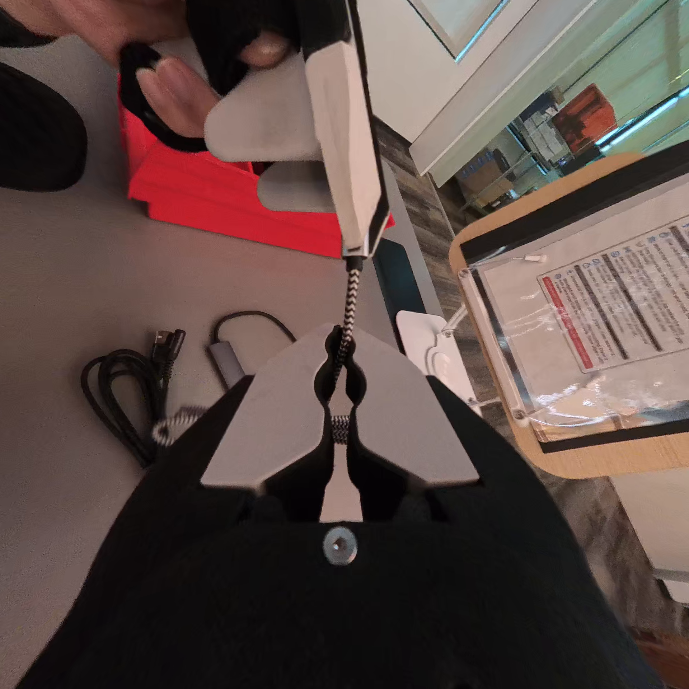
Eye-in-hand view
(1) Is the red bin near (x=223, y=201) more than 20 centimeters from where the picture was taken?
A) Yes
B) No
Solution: A) Yes
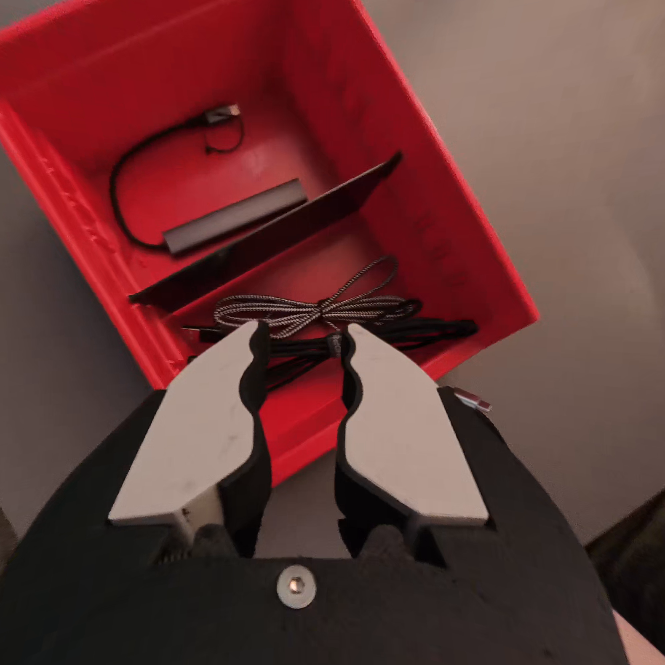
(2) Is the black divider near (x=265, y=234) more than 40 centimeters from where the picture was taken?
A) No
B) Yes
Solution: A) No
